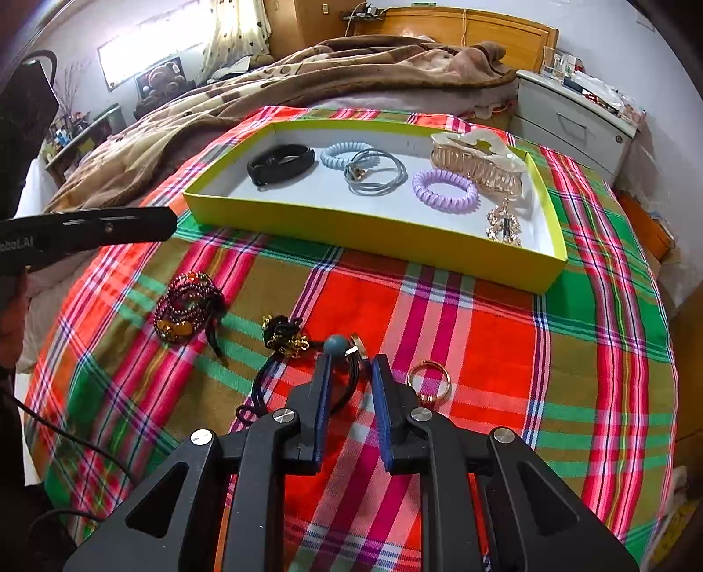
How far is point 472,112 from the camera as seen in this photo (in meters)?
0.597

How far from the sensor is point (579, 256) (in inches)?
6.09

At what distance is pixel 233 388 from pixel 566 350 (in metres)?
0.187

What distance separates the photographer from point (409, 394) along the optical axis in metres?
0.093

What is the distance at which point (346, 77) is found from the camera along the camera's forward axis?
1.557 ft

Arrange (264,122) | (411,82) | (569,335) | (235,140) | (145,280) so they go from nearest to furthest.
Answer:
1. (569,335)
2. (145,280)
3. (235,140)
4. (264,122)
5. (411,82)

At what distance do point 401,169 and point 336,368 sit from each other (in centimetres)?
18.1

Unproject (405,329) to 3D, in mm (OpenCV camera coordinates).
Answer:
(29, 18, 137)

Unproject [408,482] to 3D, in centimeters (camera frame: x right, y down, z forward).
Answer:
(2.6, 8.2, 9.6)

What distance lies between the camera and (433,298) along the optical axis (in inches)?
5.77

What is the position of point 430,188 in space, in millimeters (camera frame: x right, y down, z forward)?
(66, -87, 202)

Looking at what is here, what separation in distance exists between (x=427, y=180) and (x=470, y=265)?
0.098 meters

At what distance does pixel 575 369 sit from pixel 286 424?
15.3 cm

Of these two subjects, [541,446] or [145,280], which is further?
[145,280]

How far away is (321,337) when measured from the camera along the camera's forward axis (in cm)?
13.9

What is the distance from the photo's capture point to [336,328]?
0.462 ft

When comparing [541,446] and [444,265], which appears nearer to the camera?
[541,446]

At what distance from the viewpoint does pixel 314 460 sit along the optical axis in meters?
0.066

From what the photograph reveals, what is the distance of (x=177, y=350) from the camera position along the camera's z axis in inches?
5.54

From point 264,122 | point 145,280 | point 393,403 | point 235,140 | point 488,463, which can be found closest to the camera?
point 488,463

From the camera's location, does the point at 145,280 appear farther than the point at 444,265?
Yes

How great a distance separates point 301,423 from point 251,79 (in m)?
1.245
